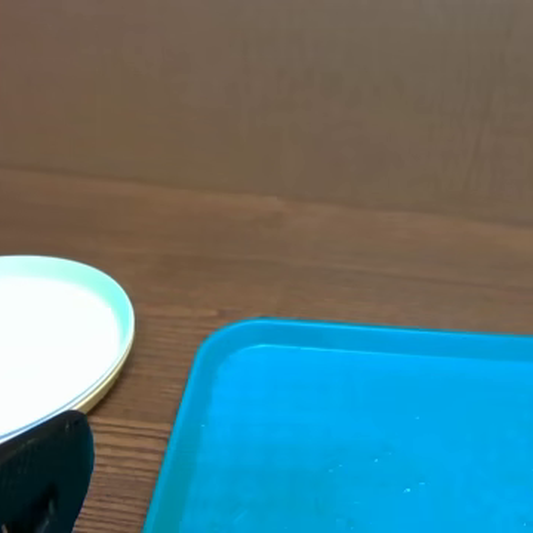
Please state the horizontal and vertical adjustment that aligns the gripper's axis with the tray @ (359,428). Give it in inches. You'd move 0.8 in to the right and 6.0 in down.
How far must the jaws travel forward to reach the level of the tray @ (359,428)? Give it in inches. That'd be 6.2 in.
